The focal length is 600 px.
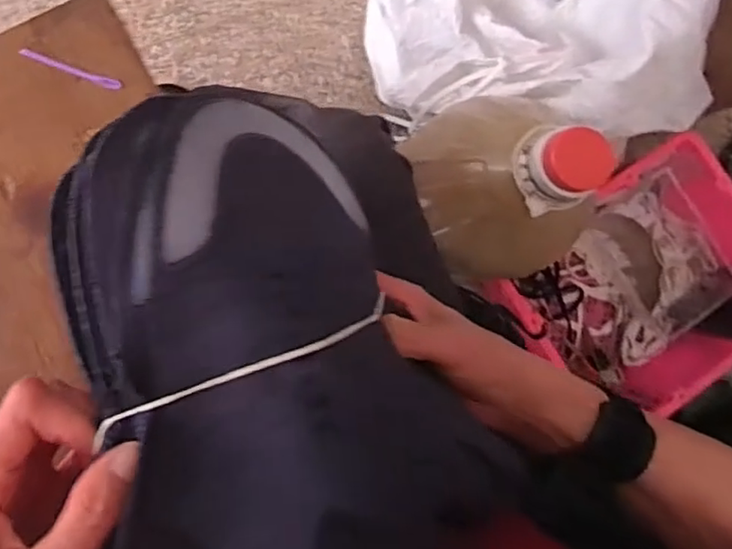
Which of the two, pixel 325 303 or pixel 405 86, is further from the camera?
pixel 405 86

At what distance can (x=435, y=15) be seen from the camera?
79.0cm

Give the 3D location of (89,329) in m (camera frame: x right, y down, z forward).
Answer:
(-0.120, 0.024, 0.245)

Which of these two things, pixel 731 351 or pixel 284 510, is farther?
pixel 731 351

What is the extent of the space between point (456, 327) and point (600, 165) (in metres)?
0.26

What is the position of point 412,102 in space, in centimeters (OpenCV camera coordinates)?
(5.7, -23.2, 80.4)

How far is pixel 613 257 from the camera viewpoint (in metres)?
1.02

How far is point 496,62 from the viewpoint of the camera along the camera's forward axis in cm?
72.4

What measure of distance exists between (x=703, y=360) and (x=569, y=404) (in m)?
0.70

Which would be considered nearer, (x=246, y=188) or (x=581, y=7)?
(x=246, y=188)

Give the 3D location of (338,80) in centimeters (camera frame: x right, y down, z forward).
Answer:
(-4.7, -30.7, 92.5)

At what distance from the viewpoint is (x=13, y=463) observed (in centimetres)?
23.1

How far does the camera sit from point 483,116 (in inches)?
25.09

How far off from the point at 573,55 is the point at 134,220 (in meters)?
0.66

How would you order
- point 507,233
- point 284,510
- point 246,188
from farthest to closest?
point 507,233 → point 246,188 → point 284,510

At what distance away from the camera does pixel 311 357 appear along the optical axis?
0.26m

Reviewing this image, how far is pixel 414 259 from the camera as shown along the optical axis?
47.9cm

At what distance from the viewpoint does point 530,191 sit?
0.59 metres

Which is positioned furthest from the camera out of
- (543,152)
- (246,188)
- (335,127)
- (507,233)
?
(507,233)

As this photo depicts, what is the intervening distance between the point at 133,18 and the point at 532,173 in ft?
2.10

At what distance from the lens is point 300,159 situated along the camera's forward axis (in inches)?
12.70

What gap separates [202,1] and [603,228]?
73.0 centimetres

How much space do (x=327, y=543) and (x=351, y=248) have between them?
0.15 m
